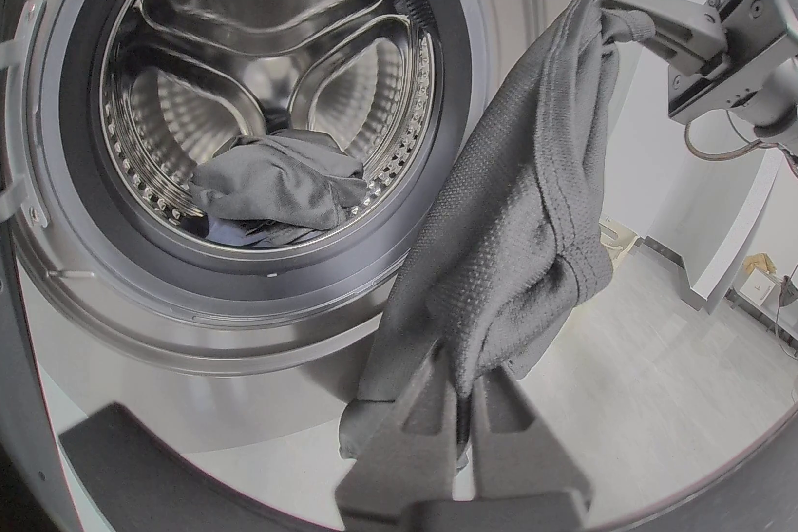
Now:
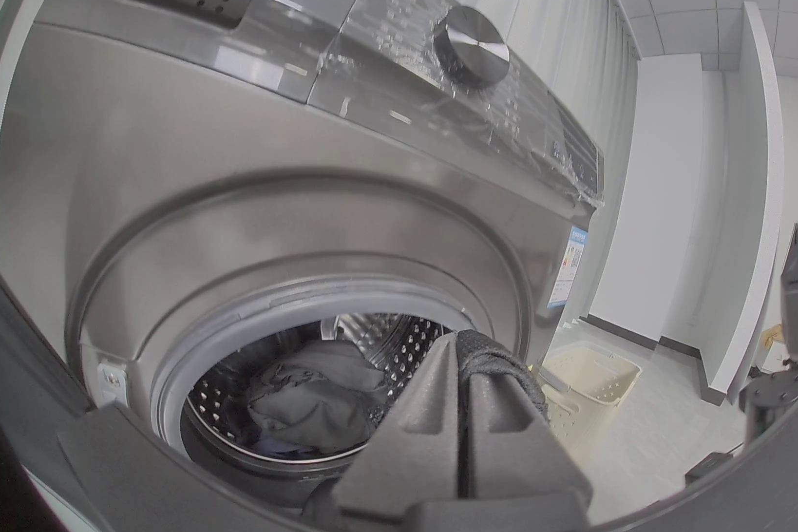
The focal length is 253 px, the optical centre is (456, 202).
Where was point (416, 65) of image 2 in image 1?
out of view
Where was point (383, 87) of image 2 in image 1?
out of view
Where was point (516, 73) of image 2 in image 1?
out of view
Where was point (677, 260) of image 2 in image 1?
[675, 163]
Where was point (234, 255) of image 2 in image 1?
out of view
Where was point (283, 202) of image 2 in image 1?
out of view
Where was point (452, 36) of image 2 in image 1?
out of view
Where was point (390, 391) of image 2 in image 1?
[370, 185]
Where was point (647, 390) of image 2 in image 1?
[631, 279]
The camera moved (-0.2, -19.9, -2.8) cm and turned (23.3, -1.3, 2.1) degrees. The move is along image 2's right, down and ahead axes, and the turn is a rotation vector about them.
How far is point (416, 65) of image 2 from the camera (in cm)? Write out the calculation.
In image 1: out of view, so can't triangulate
Estimated depth ≈ 13.3 cm
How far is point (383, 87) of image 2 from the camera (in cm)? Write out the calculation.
In image 1: out of view, so can't triangulate
Estimated depth ≈ 13.1 cm
